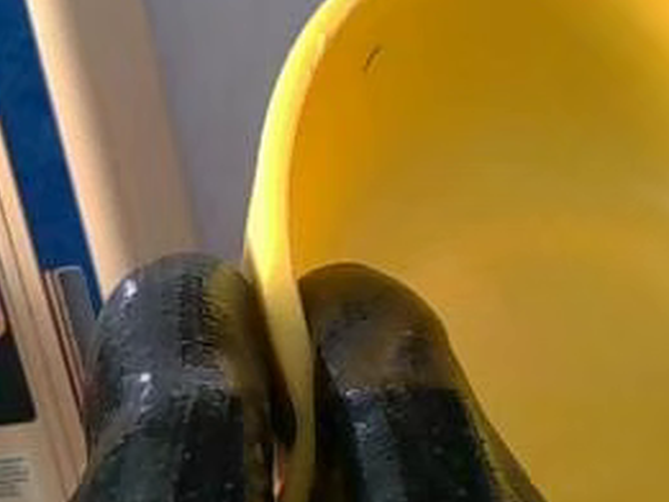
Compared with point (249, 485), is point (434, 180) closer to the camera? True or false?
False.
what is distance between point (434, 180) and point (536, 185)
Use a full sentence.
The real-world distance between point (434, 180) and point (536, 185) is approximately 1.9 centimetres.
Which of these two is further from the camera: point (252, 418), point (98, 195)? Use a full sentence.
As for point (252, 418) and point (98, 195), the farther away is point (98, 195).
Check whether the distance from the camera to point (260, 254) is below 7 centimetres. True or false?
False.
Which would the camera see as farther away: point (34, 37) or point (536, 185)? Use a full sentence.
Of point (34, 37) and point (536, 185), the more remote from the camera is point (34, 37).
